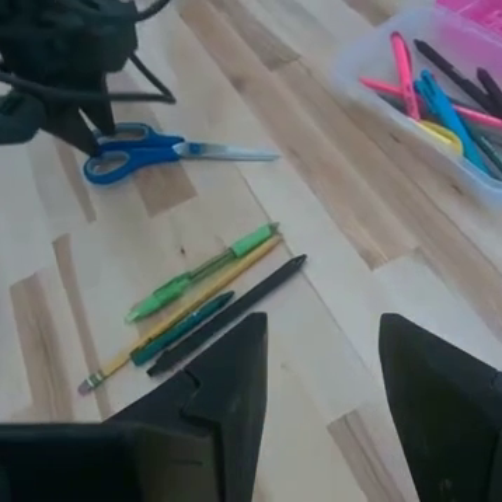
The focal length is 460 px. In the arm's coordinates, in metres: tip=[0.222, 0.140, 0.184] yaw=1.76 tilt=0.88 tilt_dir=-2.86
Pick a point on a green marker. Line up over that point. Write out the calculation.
Green marker: pixel (204, 271)
Where the gripper would land: (335, 445)
Gap right in the image ≈ -0.098 m
Gap up in the image ≈ 0.132 m
Image right, in the arm's axes = (cos(yaw), sin(yaw)) = (cos(1.76), sin(1.76)) = (-0.188, 0.982)
Image up, in the arm's axes = (-sin(yaw), cos(yaw)) = (-0.982, -0.188)
Move = gap right × image right + gap up × image up = -0.098 × (-0.188, 0.982) + 0.132 × (-0.982, -0.188) = (-0.111, -0.121) m
Target = tip + move = (0.222, 0.140) + (-0.111, -0.121) = (0.111, 0.019) m
Length of the move = √((-0.111)² + (-0.121)²) = 0.164 m
Lined up already (within 0.02 m)? 0.164 ≥ 0.02, so no
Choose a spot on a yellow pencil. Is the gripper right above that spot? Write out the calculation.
Yellow pencil: pixel (190, 309)
Where the gripper would land: (335, 445)
Gap right in the image ≈ -0.106 m
Gap up in the image ≈ 0.100 m
Image right, in the arm's axes = (cos(yaw), sin(yaw)) = (cos(1.76), sin(1.76)) = (-0.188, 0.982)
Image up, in the arm's axes = (-sin(yaw), cos(yaw)) = (-0.982, -0.188)
Move = gap right × image right + gap up × image up = -0.106 × (-0.188, 0.982) + 0.100 × (-0.982, -0.188) = (-0.078, -0.123) m
Target = tip + move = (0.222, 0.140) + (-0.078, -0.123) = (0.144, 0.017) m
Length of the move = √((-0.078)² + (-0.123)²) = 0.146 m
Lined up (within 0.02 m)? 0.146 ≥ 0.02, so no
